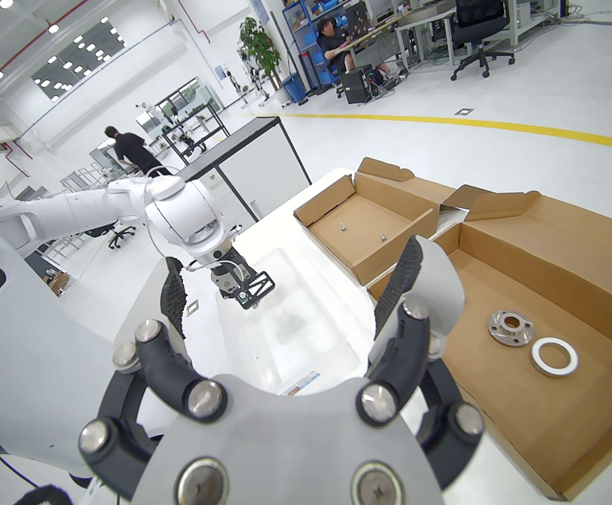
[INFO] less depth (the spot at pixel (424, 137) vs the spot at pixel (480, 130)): spot at pixel (480, 130)
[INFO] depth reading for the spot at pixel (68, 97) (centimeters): 431
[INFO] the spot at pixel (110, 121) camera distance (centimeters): 472
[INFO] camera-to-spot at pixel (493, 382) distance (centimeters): 28
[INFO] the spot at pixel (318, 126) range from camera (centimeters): 358
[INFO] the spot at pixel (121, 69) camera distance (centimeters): 440
